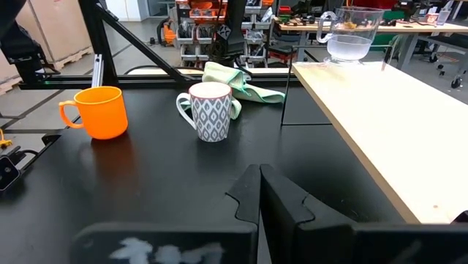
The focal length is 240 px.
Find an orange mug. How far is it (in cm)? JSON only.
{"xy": [112, 120], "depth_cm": 48.0}
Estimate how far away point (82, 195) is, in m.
0.373
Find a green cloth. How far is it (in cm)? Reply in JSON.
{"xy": [220, 73], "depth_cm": 62.1}
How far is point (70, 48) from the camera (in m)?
3.706
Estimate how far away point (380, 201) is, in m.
0.369
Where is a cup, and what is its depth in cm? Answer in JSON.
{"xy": [208, 95], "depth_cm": 44.6}
